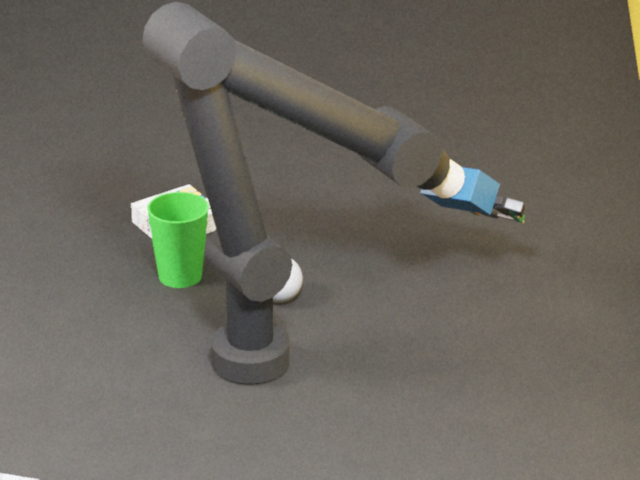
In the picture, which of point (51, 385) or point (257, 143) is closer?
point (51, 385)

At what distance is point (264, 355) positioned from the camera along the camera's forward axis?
7.708 feet

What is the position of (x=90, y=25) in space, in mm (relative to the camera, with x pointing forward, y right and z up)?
(3144, -338, 316)

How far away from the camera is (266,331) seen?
92.62 inches

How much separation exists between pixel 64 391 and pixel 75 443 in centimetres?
9.8

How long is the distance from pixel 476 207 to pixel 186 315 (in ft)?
1.180

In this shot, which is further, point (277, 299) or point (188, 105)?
point (277, 299)

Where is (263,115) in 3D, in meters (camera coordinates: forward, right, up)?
(2.904, -0.077, 0.169)

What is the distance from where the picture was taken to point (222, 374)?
236.6cm

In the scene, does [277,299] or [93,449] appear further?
[277,299]

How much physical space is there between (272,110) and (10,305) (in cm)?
46.9

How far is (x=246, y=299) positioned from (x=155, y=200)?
25.5cm

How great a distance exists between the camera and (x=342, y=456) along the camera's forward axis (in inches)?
88.61

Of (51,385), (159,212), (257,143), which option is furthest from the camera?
(257,143)

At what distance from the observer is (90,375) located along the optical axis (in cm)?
237.7

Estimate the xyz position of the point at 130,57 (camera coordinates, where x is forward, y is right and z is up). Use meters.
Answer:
(3.054, -0.271, 0.261)

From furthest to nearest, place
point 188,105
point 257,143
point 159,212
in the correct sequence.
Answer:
point 257,143
point 159,212
point 188,105

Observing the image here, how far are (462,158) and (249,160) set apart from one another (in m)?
0.280

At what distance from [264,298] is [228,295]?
0.046 m

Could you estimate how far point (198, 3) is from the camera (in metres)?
3.210

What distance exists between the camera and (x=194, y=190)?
267.4cm

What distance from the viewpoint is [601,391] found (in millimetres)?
2353

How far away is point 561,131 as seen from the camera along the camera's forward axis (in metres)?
2.867
